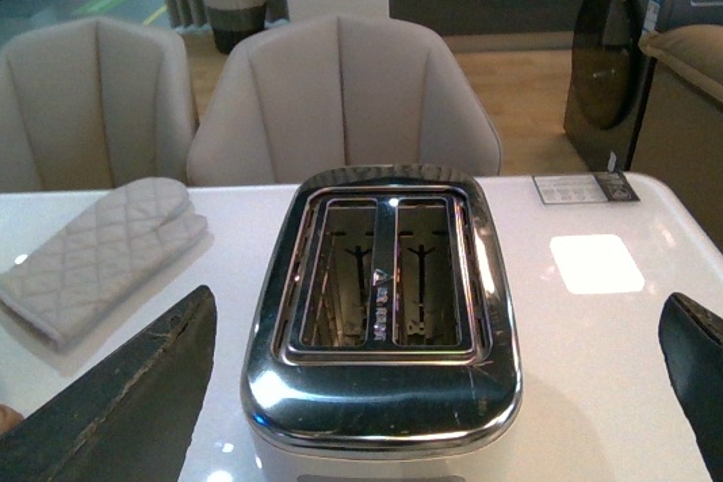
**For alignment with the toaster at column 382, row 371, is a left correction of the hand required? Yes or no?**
Yes

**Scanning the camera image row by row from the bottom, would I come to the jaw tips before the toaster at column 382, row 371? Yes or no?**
No

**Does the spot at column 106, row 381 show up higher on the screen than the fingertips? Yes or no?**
No

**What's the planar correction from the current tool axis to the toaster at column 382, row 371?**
Left 0.5 in; down 6.1 in

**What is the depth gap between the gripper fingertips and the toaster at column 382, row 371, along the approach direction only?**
4.7 in

